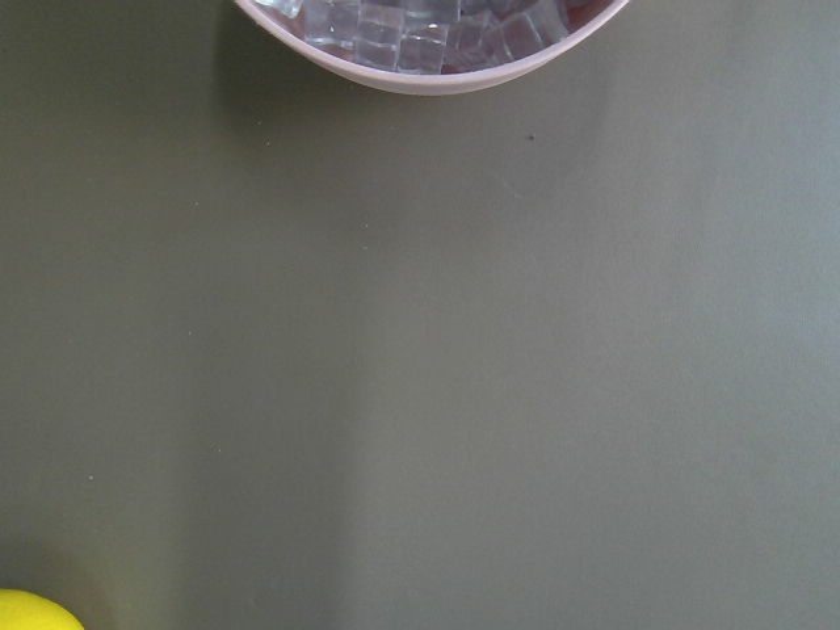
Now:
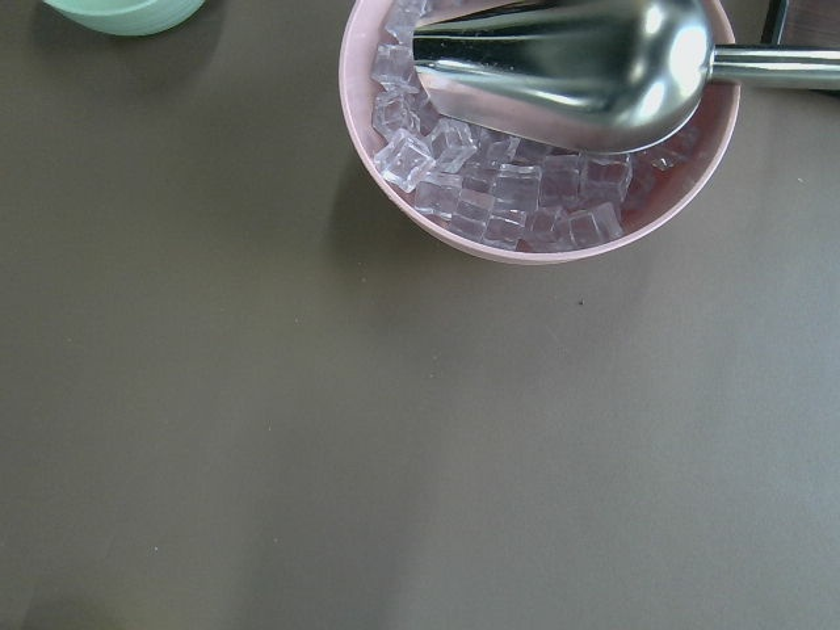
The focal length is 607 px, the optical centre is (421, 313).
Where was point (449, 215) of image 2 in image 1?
[350, 43]
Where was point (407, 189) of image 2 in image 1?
[291, 14]
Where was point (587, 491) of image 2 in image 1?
[555, 353]
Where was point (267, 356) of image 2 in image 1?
[169, 251]
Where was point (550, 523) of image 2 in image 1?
[517, 392]
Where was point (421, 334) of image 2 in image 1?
[347, 200]
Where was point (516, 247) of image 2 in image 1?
[440, 73]
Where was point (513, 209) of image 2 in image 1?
[432, 24]
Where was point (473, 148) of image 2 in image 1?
out of view
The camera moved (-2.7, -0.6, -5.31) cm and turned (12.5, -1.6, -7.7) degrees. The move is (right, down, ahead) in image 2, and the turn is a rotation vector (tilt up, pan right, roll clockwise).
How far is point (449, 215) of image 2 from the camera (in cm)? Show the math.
Same point in image 1: (350, 43)
Lens distortion: small
With the camera's turn undone = (350, 43) rotated by (-12.5, 1.6, 7.7) degrees = (397, 184)
Disparity in x = 397 - 449 = -52 px
Pixels from centre = 397 - 421 = -24 px
Depth = (focal length · move right - pixels from centre · move ahead) / disparity = (607 · (-2.7) - (-24) · (-5.31)) / (-52) = (-1638.9 - 127.44) / (-52) = -1766.34 / (-52) = 34.0 cm
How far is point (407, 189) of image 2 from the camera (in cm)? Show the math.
Same point in image 1: (291, 14)
Lens distortion: small
With the camera's turn undone = (291, 14) rotated by (-12.5, 1.6, 7.7) degrees = (347, 153)
Disparity in x = 347 - 407 = -60 px
Pixels from centre = 347 - 421 = -74 px
Depth = (focal length · move right - pixels from centre · move ahead) / disparity = (607 · (-2.7) - (-74) · (-5.31)) / (-60) = (-1638.9 - 392.94) / (-60) = -2031.84 / (-60) = 33.9 cm
